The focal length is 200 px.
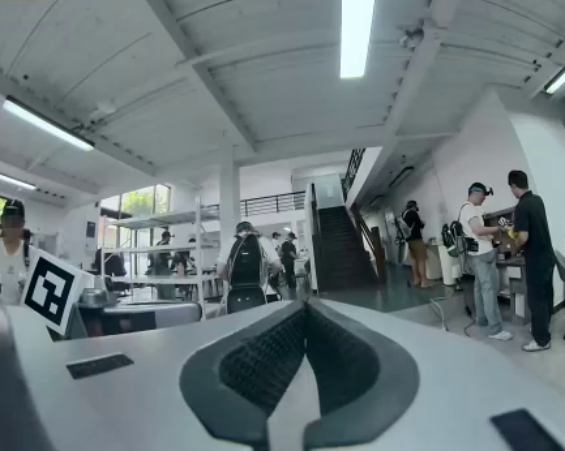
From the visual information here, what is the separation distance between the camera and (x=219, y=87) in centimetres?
180.5

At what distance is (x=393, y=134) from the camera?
244.4 centimetres

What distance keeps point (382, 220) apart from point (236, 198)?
5.346m

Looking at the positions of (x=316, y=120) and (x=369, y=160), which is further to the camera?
(x=369, y=160)

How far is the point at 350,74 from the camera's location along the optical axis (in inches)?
48.28

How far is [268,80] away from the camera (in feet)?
5.767

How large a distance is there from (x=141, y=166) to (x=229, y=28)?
2.914 m

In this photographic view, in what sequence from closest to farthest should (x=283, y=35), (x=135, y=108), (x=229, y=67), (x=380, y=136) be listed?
(x=283, y=35), (x=229, y=67), (x=135, y=108), (x=380, y=136)

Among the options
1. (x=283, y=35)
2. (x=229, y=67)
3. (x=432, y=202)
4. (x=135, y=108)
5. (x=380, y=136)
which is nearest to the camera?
(x=283, y=35)

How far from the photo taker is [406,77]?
1573 mm

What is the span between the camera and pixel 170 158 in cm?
316.9

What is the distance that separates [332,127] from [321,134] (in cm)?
19.6

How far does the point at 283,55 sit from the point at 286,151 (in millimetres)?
1446

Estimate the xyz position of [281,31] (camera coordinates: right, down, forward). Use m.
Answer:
(-0.058, -1.599, 1.201)

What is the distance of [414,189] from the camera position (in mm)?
4221

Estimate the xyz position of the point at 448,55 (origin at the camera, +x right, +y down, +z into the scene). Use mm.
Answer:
(1730, -1782, 1196)

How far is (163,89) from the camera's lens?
1705 mm

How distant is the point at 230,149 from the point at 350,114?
192.5cm

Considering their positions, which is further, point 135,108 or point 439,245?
point 439,245

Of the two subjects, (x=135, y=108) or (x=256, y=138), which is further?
(x=256, y=138)

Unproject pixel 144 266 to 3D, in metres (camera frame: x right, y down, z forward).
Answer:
(-5.231, 1.637, 6.836)

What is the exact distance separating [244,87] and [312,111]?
36.42 inches

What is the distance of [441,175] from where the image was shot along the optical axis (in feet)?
9.928
